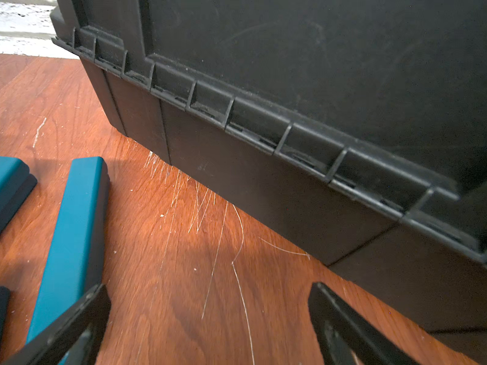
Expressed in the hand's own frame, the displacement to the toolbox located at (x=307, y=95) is 4.0 cm to the right, 7.9 cm up and 3.5 cm forward.
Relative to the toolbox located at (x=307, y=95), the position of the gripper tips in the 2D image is lower.
